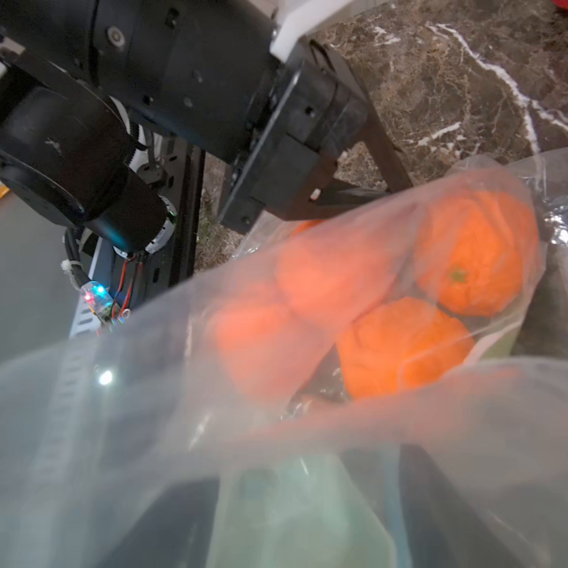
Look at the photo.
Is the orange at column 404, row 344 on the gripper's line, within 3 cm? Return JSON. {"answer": false}
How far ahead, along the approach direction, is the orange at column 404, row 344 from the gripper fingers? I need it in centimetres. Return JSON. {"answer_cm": 7.3}
